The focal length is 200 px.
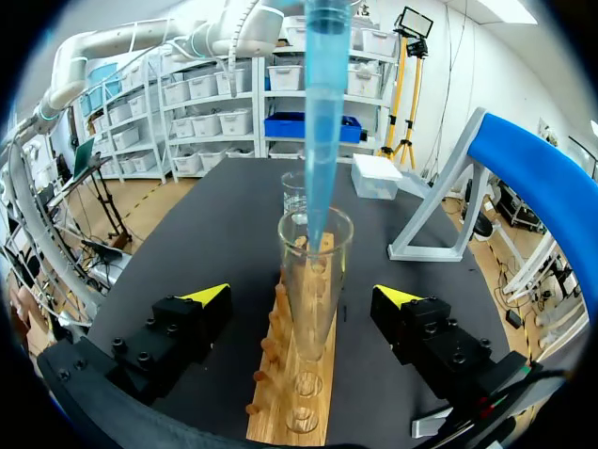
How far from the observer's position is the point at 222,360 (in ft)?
0.595

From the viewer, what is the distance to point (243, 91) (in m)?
1.518

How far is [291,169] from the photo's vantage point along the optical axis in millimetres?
569

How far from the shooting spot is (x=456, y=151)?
18.6 cm

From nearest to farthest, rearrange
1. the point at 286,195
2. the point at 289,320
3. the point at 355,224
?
the point at 289,320, the point at 286,195, the point at 355,224

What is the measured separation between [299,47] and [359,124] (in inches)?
35.25

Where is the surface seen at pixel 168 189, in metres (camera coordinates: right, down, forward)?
(-1.563, -0.402, 1.984)

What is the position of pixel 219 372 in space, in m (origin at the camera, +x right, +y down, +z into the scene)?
(-0.092, 0.171, 0.169)

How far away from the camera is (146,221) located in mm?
1530

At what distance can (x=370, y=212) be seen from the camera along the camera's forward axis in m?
0.410

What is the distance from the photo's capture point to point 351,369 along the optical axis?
17.7 centimetres

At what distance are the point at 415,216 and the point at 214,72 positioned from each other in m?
2.499

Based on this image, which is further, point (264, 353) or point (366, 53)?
point (366, 53)

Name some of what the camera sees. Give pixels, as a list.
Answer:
- rack (281,375)
- test tube (313,280)

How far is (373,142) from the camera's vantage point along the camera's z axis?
1.624 metres

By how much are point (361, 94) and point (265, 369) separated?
1777mm

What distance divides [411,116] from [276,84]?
4.126 ft

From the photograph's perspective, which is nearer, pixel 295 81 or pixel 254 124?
pixel 295 81
